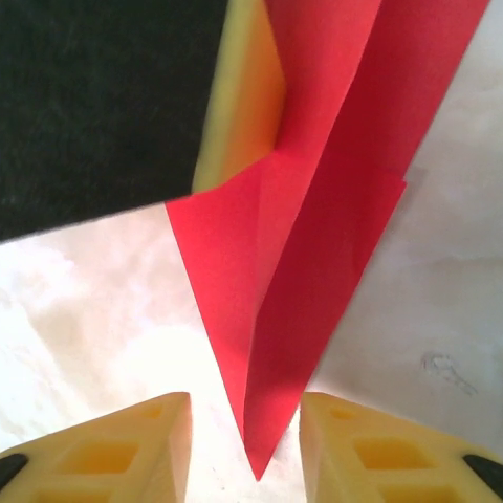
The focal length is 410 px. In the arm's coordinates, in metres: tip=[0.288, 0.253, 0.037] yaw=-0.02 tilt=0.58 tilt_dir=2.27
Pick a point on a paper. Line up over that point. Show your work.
Paper: at (297, 294)
Where the gripper would land: (281, 378)
Error right in the picture ≈ 0.005 m
Error up in the picture ≈ 0.024 m
Picture right, in the arm's axes = (cos(yaw), sin(yaw)) = (cos(-0.02), sin(-0.02)) = (1.000, -0.020)
Picture up, in the arm's axes = (-sin(yaw), cos(yaw)) = (0.020, 1.000)
Move = error right × picture right + error up × picture up = 0.005 × (1.000, -0.020) + 0.024 × (0.020, 1.000) = (0.005, 0.024) m
Target = tip + move = (0.288, 0.253) + (0.005, 0.024) = (0.293, 0.277) m
Distance to move = √(0.005² + 0.024²) = 0.025 m
Lined up before moving (within 0.02 m)? 0.025 ≥ 0.02, so no
